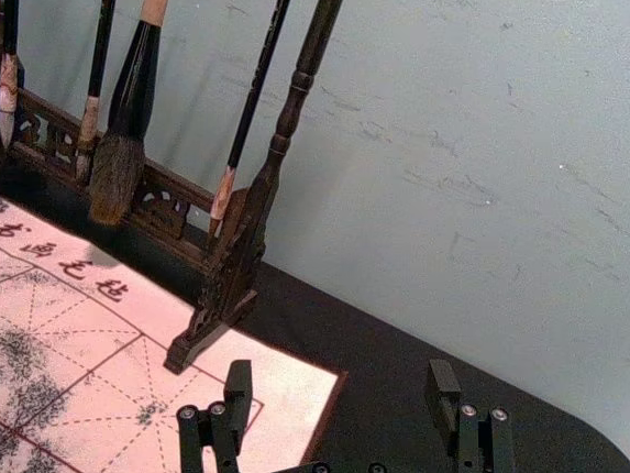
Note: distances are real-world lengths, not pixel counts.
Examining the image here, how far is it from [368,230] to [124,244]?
224 mm

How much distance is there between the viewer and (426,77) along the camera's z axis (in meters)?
0.358

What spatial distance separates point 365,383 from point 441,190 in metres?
0.177

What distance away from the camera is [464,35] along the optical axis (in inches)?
13.37

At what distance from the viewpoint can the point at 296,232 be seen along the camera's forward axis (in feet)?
1.430

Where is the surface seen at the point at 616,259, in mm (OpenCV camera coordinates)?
(251, 19, 355)

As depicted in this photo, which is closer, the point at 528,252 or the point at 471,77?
the point at 471,77

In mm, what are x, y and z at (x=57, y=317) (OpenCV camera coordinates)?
(-175, 55, 295)

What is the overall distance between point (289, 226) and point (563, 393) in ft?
1.006

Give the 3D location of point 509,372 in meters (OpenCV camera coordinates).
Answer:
(0.188, 0.131, 0.413)

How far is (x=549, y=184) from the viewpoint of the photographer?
1.158 feet

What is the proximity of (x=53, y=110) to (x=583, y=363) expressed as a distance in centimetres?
49.8

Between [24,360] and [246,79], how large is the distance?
0.287 meters

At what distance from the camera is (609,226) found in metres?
0.349

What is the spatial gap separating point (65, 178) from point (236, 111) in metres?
0.162

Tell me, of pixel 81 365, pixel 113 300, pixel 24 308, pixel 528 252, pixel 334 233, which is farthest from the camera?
pixel 334 233

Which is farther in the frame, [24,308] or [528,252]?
[528,252]

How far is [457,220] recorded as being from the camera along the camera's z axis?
15.15 inches

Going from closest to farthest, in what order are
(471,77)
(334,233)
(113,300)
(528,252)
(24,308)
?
(24,308) < (113,300) < (471,77) < (528,252) < (334,233)

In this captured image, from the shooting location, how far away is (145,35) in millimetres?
262

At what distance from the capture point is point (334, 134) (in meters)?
0.396

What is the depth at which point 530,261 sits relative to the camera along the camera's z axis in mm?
376

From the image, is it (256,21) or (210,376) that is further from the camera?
(256,21)
